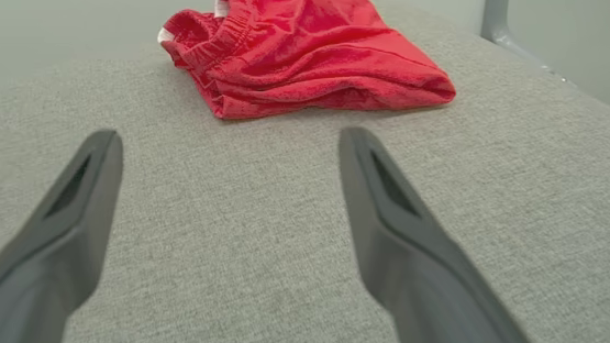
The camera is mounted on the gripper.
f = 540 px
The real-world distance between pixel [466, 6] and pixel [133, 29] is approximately 60cm.
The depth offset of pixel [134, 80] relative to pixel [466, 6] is -61cm.
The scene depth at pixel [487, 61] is 41cm.
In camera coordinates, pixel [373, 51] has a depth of 34cm.
